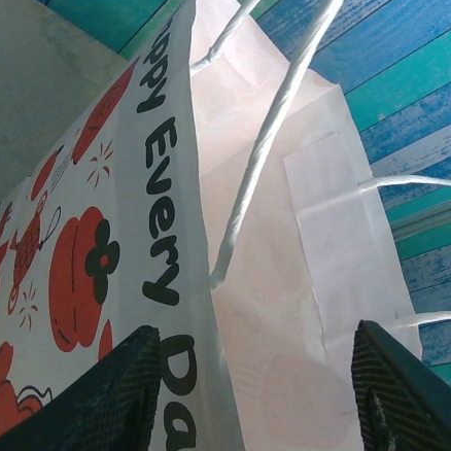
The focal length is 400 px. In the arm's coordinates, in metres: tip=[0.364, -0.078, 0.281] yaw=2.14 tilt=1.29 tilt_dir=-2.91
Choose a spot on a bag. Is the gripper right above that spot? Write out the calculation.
Bag: at (105, 244)
Going straight down, the gripper lands at: (218, 355)
Gap right in the image ≈ -0.014 m
Gap up in the image ≈ 0.048 m
Image right, in the arm's axes = (cos(yaw), sin(yaw)) = (cos(2.14), sin(2.14)) = (-0.539, 0.842)
Image up, in the arm's axes = (-sin(yaw), cos(yaw)) = (-0.842, -0.539)
Move = gap right × image right + gap up × image up = -0.014 × (-0.539, 0.842) + 0.048 × (-0.842, -0.539) = (-0.033, -0.038) m
Goal = tip + move = (0.364, -0.078) + (-0.033, -0.038) = (0.331, -0.116) m
Distance to move = √((-0.033)² + (-0.038)²) = 0.050 m
Lined up (within 0.02 m)? 0.050 ≥ 0.02, so no
